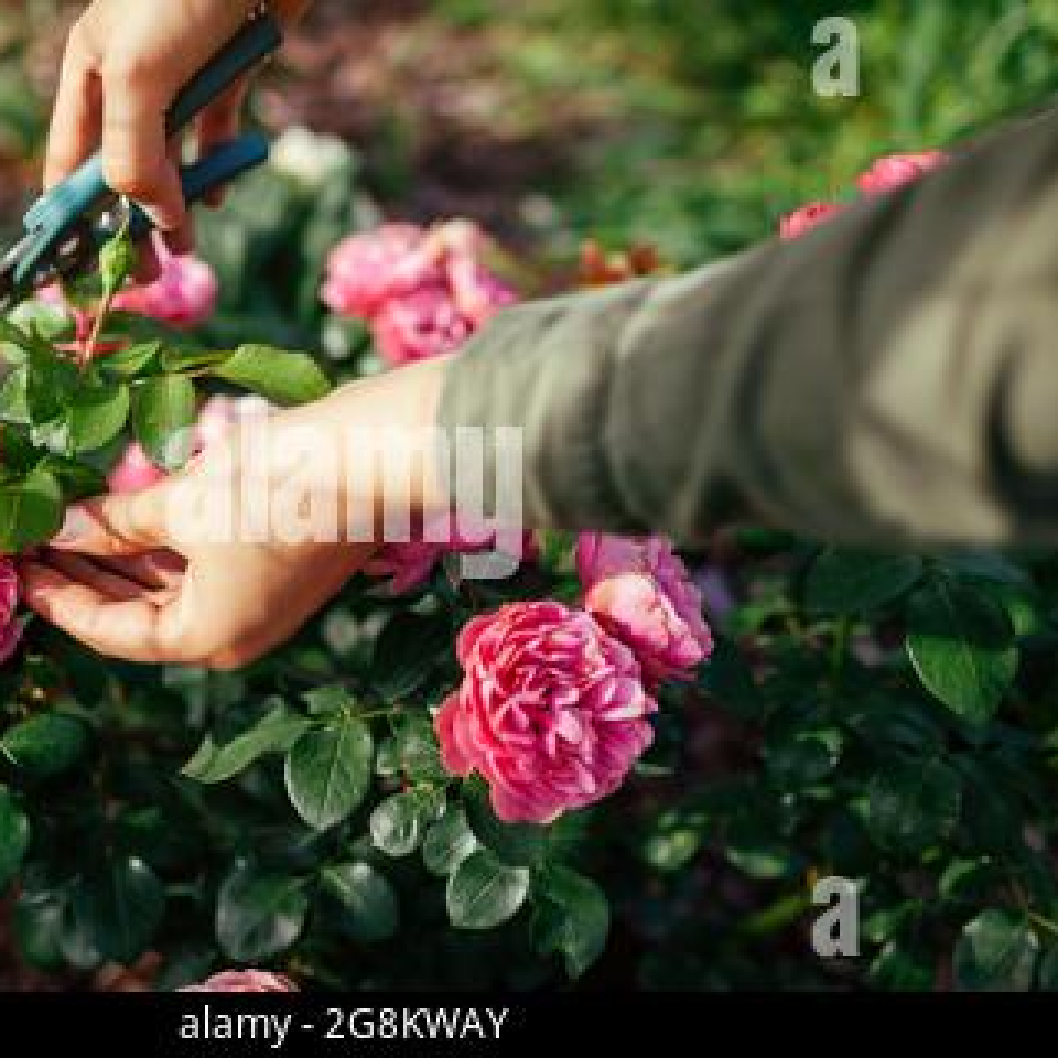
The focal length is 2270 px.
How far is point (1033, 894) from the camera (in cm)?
93.9
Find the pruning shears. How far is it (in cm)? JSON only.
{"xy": [100, 206], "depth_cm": 92.6}
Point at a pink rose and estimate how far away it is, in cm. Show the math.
Position in the image: (543, 709)
Edges: (524, 603), (563, 808)
Size in the image = √((563 - 524)² + (808 - 603)²) = 209 px
Real size ≈ 7.4 cm
Depth = focal length × real size / size in the image = 2270 × 7.4 / 209 = 80.4 cm
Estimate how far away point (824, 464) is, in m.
0.675
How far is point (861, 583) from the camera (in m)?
0.885
